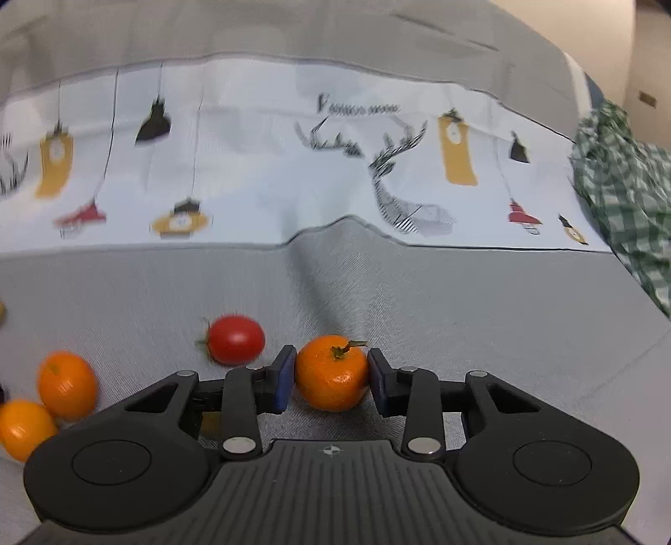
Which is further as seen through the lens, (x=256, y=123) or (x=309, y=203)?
(x=256, y=123)

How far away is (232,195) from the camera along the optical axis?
0.329 m

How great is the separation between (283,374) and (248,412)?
36 millimetres

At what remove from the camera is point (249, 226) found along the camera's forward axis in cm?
29.2

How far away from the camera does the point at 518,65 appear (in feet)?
1.536

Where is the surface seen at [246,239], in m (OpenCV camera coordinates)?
(-0.078, -0.037, 0.276)

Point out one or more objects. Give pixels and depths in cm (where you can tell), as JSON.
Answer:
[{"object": "green checked cloth", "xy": [625, 197]}, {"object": "small stemmed tangerine", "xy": [331, 378], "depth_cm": 11.6}, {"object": "red tomato", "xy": [237, 338], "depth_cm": 16.9}]

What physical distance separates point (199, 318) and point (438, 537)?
0.645 feet

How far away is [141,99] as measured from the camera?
321 mm

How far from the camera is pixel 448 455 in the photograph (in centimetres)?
5.5

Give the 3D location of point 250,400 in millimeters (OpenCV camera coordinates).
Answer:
(-22, 31, 76)

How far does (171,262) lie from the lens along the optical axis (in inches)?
9.43

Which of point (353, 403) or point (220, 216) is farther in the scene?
point (220, 216)

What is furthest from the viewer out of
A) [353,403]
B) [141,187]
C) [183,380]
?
[141,187]

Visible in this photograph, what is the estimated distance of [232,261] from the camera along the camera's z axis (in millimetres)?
250

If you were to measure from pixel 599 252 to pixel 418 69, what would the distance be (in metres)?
0.458

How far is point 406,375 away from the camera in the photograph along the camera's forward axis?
0.099 meters

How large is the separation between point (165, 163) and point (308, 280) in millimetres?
267
